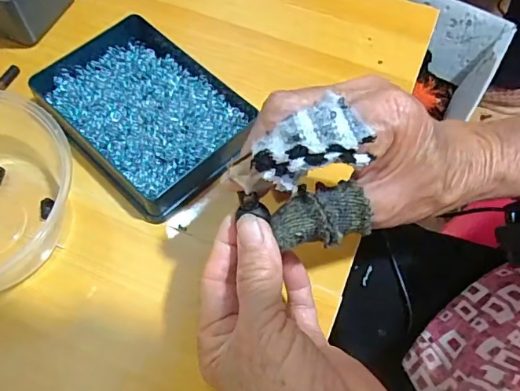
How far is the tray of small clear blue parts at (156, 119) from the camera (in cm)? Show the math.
Edge pixels: (83, 43), (217, 179)
Real size: about 14.5 cm
Apparent size = sqrt((217 - 83)^2 + (179 - 43)^2) = 191 px
Focal length: about 460 px
Distance from the camera = focal length * real size / apparent size = 460 * 14.5 / 191 = 34.9 cm
